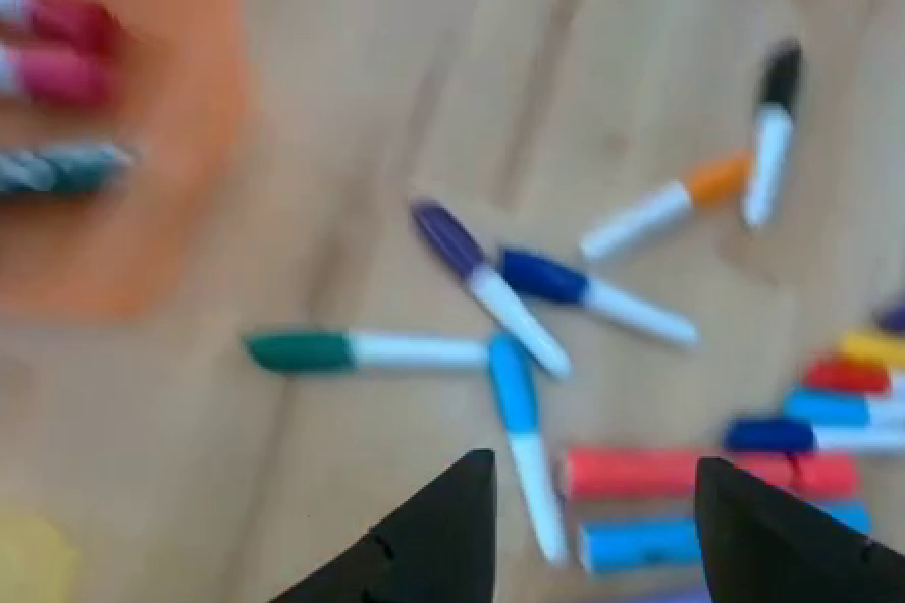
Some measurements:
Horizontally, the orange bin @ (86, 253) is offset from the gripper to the left.
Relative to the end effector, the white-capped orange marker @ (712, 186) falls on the right.
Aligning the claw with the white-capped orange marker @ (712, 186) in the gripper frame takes 60mm to the right and 33mm up.
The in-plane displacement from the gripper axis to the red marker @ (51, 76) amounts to 182mm to the left and 74mm up.
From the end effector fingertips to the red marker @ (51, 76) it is 248mm.
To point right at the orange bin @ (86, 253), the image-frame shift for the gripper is up.
